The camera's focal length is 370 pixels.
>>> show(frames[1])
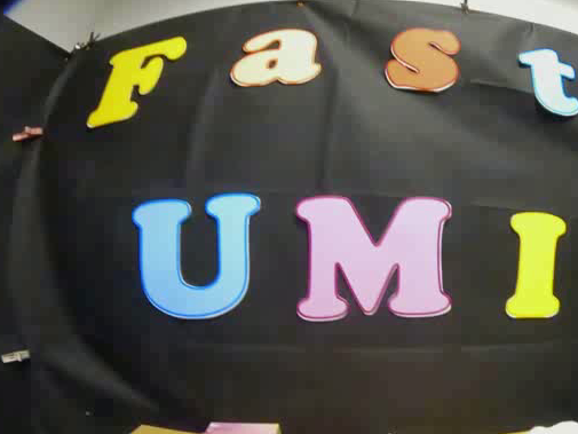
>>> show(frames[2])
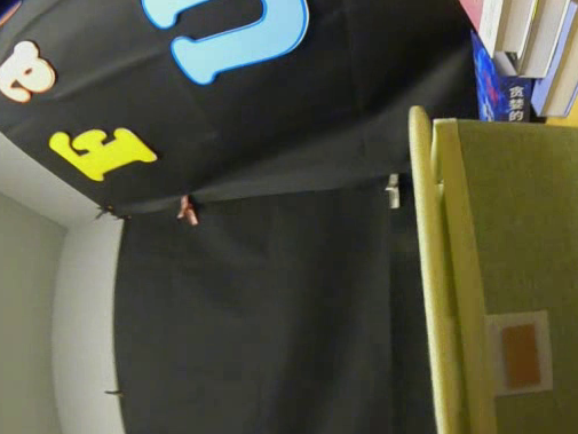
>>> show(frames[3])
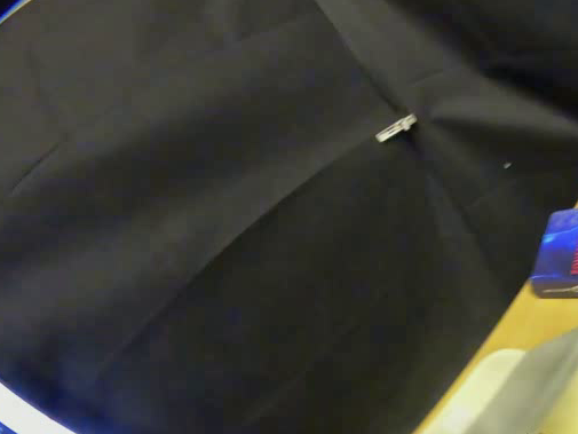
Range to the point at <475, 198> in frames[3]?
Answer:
Close to 870 mm.
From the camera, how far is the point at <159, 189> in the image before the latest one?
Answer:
1313 mm or so.
